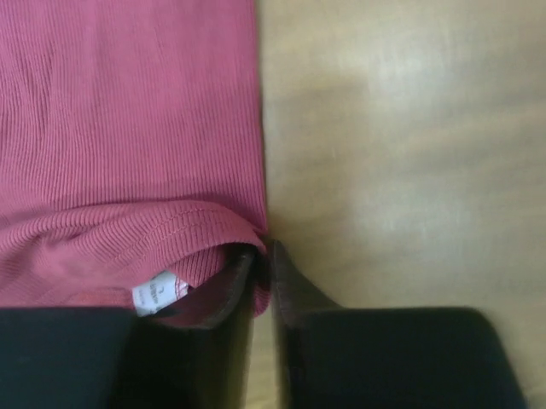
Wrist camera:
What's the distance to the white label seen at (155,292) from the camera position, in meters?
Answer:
0.146 m
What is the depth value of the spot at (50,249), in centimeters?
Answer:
15.1 cm
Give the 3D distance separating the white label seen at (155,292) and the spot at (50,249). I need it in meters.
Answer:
0.053 m
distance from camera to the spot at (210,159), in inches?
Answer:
5.6 in
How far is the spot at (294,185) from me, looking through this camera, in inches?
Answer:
5.7 in
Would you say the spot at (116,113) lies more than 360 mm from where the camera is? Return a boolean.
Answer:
False
